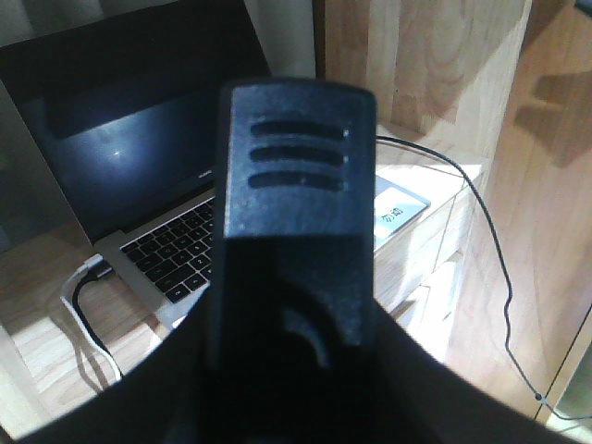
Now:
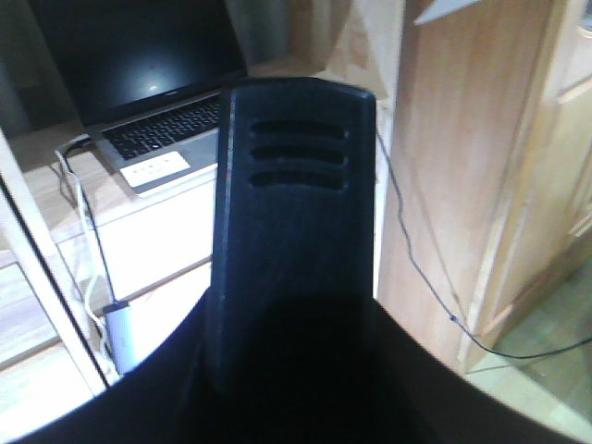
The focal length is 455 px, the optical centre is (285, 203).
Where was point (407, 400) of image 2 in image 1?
on the gripper
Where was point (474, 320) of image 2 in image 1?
[562, 396]
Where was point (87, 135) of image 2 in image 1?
[100, 256]
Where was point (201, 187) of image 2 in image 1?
hidden
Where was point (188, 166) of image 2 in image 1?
hidden
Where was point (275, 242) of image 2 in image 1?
moved
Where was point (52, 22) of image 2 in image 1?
[37, 99]
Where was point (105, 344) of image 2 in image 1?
out of view
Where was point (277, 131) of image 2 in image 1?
moved
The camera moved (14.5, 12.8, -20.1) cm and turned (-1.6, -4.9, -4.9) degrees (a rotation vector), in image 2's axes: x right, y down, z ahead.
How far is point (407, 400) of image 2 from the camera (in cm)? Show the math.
Same point in image 1: it moves with the camera, so can't triangulate
Estimated depth ≈ 6.8 cm
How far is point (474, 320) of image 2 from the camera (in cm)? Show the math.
Same point in image 1: (562, 396)
Lens distortion: small
Without the rotation = (562, 396) rotated by (1.6, 4.9, 4.9) degrees = (596, 417)
Disparity in x = 596 - 474 = 122 px
Pixels from centre = 596 - 285 = 311 px
Depth = (focal length × move right - pixels from centre × move ahead) / disparity = (455 × 14.5 - 311 × (-20.1)) / 122 = (6597.5 - (-6251.1)) / 122 = 12848.6 / 122 = 105.3 cm
